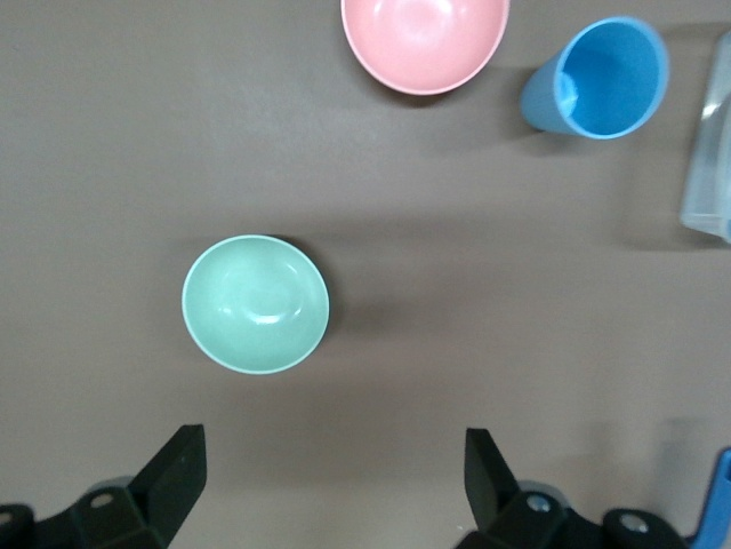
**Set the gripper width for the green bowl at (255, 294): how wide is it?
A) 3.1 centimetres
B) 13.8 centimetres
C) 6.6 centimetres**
B

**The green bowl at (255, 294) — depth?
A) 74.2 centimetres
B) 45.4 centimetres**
B

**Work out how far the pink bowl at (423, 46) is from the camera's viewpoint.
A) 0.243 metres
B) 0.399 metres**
B

